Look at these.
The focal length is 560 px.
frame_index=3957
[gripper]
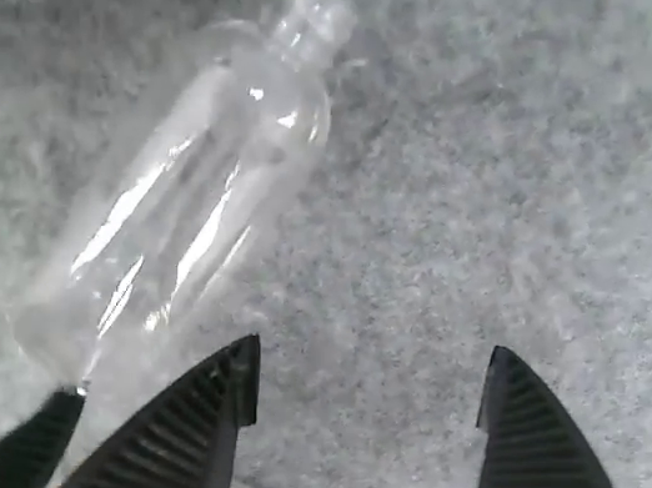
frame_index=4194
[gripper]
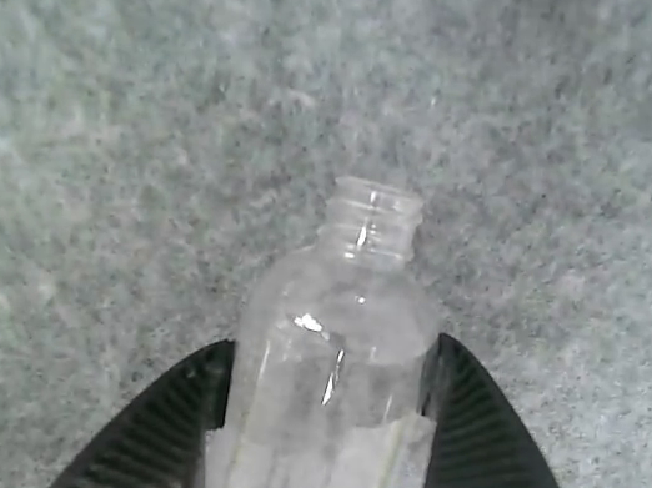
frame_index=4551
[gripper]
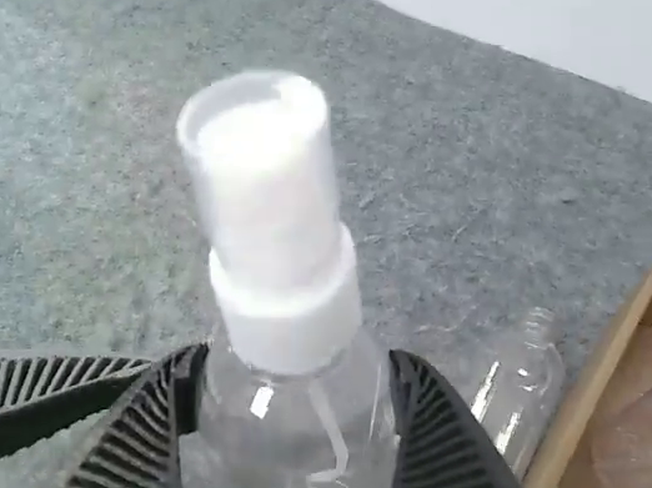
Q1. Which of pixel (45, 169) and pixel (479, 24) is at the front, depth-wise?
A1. pixel (45, 169)

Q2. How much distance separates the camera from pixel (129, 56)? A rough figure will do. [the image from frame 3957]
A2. 15 cm

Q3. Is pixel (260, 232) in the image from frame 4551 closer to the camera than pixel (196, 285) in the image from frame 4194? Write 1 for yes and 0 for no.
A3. 1

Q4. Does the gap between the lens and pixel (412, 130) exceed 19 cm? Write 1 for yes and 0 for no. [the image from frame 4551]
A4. 1

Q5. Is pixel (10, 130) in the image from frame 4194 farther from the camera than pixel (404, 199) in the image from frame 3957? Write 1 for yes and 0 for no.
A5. 0

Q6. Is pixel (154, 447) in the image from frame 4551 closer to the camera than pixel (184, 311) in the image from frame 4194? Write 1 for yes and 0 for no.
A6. 1

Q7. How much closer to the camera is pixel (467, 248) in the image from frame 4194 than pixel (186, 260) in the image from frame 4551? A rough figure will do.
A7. 21 cm

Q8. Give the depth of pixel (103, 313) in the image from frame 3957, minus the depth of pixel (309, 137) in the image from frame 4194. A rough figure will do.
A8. 3 cm

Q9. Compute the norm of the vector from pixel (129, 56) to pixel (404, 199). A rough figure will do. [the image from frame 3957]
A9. 8 cm

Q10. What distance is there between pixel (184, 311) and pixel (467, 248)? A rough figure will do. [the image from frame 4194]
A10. 8 cm

